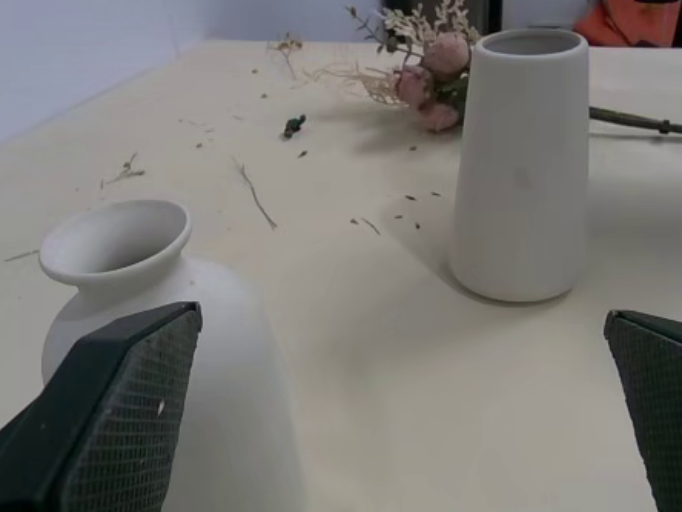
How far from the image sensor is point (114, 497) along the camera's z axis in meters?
0.068

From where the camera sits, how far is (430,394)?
29.3 cm

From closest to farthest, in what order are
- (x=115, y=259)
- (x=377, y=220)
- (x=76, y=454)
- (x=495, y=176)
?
(x=76, y=454)
(x=115, y=259)
(x=495, y=176)
(x=377, y=220)

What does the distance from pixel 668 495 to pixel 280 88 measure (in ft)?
2.319

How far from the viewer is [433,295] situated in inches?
14.09

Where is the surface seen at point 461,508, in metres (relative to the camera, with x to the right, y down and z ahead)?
(0.049, 0.102, 0.239)

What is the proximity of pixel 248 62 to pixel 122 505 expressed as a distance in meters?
0.839

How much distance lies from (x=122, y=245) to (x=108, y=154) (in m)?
0.472

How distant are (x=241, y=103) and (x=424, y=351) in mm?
476

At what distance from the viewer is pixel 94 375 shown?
7.1 centimetres

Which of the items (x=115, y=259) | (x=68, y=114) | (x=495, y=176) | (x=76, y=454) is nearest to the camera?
(x=76, y=454)

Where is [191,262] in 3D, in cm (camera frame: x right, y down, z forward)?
(-4.8, 0.2, 19.6)

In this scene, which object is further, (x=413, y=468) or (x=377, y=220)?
(x=377, y=220)

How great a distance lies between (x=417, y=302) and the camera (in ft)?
1.165

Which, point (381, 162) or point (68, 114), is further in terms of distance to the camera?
point (68, 114)

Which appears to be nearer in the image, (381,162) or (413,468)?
(413,468)

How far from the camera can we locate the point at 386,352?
32.0 cm

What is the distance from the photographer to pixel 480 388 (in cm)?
29.2

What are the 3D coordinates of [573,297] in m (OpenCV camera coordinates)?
(0.132, 0.024, 0.337)

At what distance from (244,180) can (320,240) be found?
13.5 centimetres

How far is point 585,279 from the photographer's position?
0.350 m

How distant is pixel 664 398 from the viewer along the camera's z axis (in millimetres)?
83

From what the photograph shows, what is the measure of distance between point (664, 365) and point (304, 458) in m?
0.210
